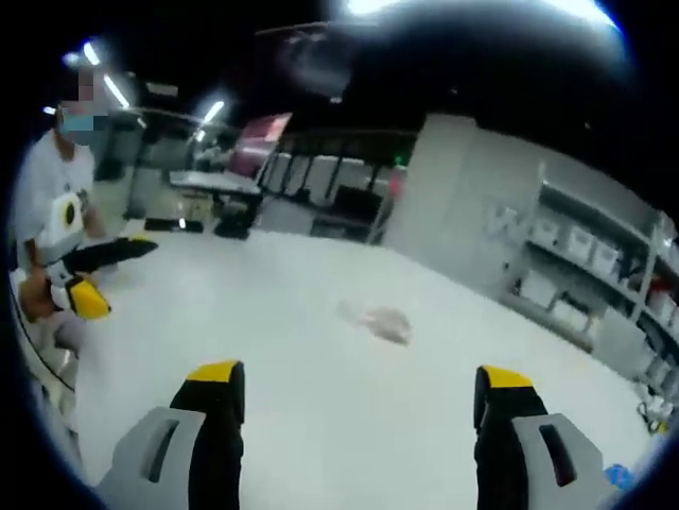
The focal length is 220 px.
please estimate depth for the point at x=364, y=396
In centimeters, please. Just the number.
20
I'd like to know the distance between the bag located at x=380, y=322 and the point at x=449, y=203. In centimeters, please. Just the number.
256
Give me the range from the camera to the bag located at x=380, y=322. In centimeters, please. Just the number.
36
